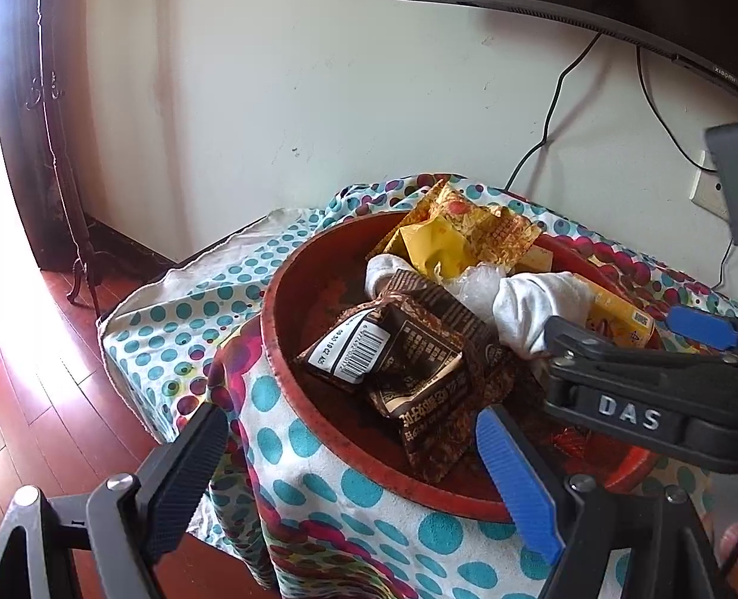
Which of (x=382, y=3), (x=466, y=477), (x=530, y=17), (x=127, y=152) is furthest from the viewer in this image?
(x=127, y=152)

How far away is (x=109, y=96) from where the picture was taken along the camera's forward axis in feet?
3.288

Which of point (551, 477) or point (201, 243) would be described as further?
point (201, 243)

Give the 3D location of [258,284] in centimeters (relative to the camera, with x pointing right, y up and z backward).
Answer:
(-17.7, 2.5, -56.9)

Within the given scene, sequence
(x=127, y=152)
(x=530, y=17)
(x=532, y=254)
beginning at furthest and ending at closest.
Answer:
(x=127, y=152)
(x=530, y=17)
(x=532, y=254)

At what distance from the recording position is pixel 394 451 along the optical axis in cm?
20.3

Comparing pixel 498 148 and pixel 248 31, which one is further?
pixel 248 31

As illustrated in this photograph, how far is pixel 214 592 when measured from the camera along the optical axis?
50.9cm

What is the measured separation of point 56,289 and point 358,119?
5.135 ft

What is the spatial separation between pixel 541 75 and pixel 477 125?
0.462ft

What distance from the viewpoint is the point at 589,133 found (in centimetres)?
43.9

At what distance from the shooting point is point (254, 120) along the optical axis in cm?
74.5

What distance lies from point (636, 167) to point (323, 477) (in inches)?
22.73

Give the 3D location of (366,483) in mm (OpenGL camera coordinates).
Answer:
(-1, -102, -184)

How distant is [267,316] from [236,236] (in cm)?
52.8

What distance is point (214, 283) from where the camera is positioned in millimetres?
561

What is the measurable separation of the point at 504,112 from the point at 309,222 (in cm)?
45.4

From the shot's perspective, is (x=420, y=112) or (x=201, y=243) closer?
(x=420, y=112)

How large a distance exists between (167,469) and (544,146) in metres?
0.598

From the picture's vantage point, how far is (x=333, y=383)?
0.209 m

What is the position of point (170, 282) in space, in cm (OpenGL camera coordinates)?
(-33.4, 3.0, -55.5)

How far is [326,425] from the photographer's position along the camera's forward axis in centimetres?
16.8

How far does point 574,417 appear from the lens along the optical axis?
0.104 meters
